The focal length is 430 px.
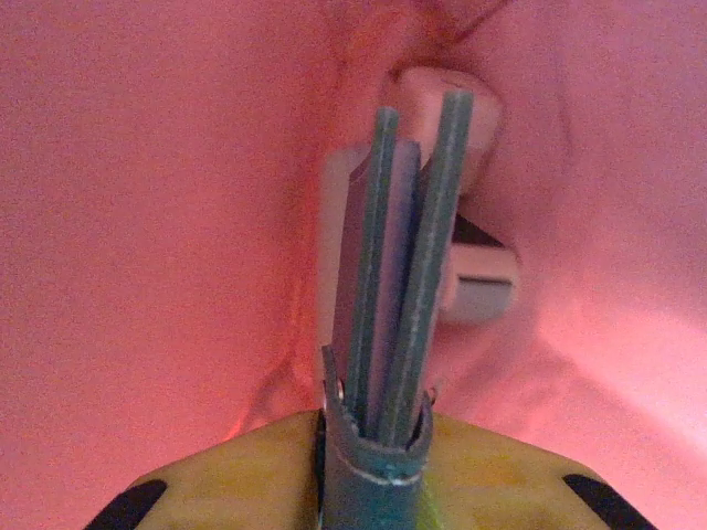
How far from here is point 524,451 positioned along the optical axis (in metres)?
0.070

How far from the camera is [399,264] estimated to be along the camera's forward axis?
63 millimetres

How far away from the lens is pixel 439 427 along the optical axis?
8.0 cm

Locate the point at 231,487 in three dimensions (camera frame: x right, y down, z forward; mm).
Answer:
(-18, 32, 62)

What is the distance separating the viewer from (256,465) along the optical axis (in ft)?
0.228

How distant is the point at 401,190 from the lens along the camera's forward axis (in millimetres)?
63

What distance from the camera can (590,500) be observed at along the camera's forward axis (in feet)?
0.185

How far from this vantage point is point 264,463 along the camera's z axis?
2.73 inches

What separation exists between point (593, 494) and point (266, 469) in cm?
4.7

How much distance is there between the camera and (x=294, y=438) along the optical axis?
0.076 m

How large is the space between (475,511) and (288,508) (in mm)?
25

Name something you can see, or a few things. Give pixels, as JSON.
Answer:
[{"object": "dark teal flat rectangle", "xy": [381, 276]}]

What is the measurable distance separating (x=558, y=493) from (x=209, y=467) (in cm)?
5.2

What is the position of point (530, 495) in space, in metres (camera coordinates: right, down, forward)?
(0.024, 0.032, 0.059)
